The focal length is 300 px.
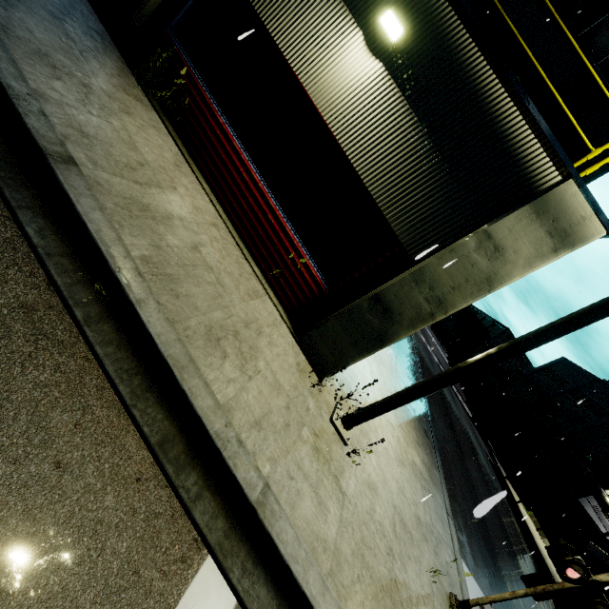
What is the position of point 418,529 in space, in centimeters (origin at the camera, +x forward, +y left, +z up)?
(581, -217, -430)

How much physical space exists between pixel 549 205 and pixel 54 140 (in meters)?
6.38

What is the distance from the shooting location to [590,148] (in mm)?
4508

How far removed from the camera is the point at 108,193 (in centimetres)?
350

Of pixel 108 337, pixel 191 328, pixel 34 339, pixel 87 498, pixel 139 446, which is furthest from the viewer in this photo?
pixel 191 328

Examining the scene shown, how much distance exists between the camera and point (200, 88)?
19.8 feet

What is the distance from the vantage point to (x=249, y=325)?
4566mm

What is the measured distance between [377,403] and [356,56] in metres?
5.84

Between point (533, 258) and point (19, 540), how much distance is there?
625cm

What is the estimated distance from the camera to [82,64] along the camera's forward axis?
4.48 m

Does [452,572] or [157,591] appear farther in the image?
[452,572]

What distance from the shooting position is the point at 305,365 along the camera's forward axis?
215 inches

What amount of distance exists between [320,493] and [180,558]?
1.93 meters

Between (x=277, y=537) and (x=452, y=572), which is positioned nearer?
(x=277, y=537)

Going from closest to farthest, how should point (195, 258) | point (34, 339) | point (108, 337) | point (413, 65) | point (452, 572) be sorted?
point (34, 339), point (108, 337), point (195, 258), point (413, 65), point (452, 572)

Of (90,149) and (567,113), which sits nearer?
(90,149)

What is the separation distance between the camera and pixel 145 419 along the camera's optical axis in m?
2.68

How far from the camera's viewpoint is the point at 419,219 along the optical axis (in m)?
5.23

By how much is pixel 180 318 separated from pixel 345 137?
4240 mm

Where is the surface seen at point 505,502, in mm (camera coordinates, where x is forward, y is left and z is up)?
(21109, -13952, -13754)

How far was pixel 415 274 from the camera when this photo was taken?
17.0 ft

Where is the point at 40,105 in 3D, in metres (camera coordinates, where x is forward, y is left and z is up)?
(3.29, 2.85, 2.15)

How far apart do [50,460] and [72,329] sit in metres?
1.05
